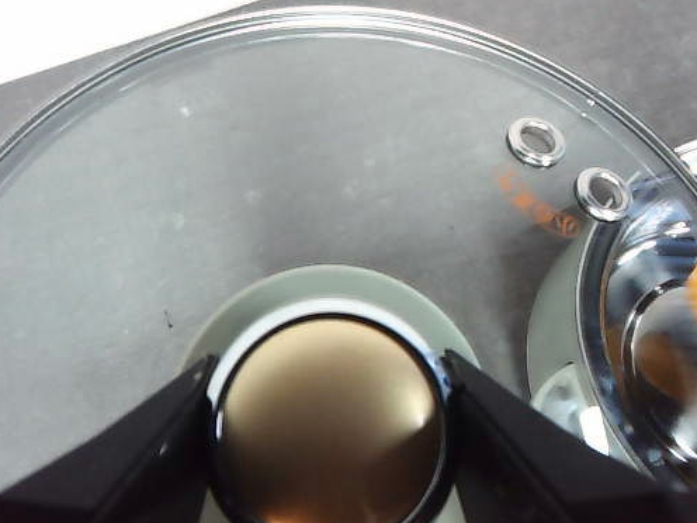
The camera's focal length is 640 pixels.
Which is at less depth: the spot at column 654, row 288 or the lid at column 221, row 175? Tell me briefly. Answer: The spot at column 654, row 288, I think.
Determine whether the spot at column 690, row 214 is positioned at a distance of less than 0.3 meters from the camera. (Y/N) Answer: Y.
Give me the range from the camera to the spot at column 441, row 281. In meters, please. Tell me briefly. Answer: Maybe 0.51 meters.
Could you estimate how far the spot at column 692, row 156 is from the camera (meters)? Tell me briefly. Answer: I'd say 0.39 meters.
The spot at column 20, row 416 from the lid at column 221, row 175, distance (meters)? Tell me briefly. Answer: Close to 0.25 meters.
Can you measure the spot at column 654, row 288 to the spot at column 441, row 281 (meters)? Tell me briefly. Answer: roughly 0.16 meters
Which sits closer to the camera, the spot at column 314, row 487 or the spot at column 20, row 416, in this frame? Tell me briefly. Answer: That would be the spot at column 314, row 487.
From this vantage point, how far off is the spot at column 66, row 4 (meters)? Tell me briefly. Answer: 0.54 meters.
